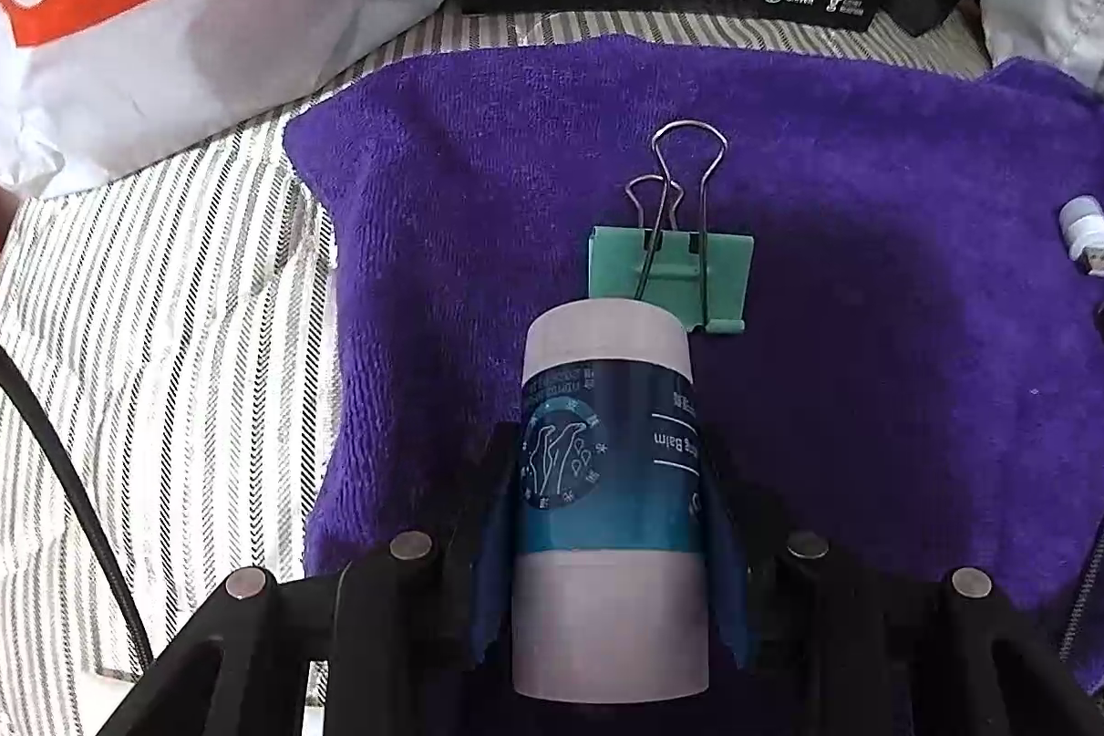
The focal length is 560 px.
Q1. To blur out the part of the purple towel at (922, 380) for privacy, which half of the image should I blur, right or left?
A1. right

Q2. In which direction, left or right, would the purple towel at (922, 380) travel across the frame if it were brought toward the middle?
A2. left

